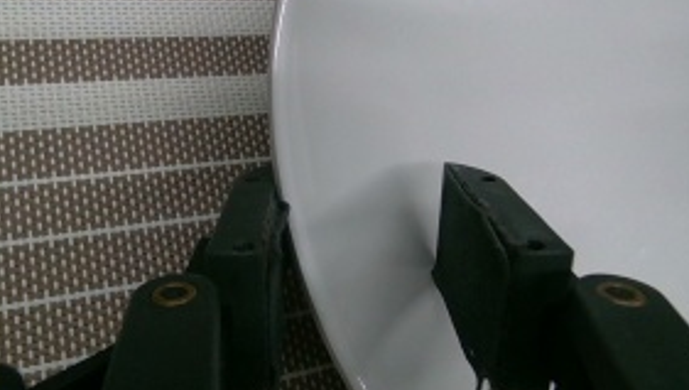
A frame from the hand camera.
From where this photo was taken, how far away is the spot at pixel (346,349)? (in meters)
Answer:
0.090 m
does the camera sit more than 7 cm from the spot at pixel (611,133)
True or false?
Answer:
True
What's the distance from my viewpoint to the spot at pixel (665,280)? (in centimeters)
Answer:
13.8 cm
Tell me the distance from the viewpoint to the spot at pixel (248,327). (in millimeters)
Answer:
75 mm
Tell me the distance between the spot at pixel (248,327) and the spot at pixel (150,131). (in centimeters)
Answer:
6.7 cm
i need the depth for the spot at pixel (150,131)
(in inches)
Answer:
4.8 in
